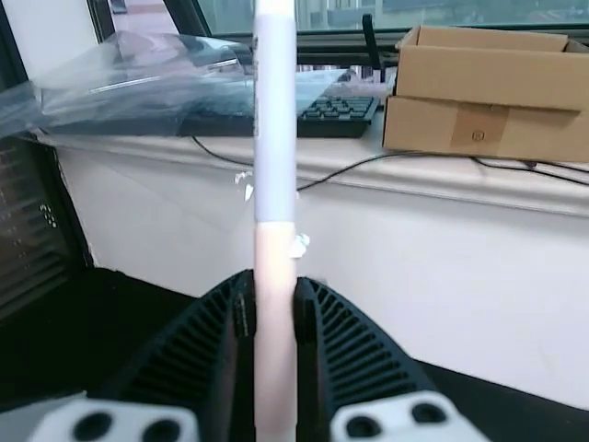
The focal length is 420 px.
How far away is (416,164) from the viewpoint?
0.43 m

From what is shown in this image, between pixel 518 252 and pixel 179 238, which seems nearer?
pixel 518 252

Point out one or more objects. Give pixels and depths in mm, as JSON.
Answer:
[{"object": "pen", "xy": [274, 138], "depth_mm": 136}]

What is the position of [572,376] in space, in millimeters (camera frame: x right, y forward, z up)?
(311, 458, -178)

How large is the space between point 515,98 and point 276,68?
299 millimetres

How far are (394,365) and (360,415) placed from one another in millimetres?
20

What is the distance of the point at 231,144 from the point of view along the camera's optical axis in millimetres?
528

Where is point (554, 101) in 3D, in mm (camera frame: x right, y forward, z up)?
(219, 346, 93)

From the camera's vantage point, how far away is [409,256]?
492 millimetres

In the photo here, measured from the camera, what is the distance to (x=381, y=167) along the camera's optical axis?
17.18 inches

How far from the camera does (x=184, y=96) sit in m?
0.59

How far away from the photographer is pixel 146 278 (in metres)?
0.77

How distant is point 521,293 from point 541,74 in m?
0.23

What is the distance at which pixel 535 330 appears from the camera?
1.501ft

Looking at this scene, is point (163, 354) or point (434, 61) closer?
point (163, 354)

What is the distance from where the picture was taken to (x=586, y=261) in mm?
403

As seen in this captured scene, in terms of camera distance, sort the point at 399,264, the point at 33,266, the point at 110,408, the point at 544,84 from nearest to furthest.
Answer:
the point at 110,408 < the point at 544,84 < the point at 399,264 < the point at 33,266

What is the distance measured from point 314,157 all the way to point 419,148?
115 millimetres
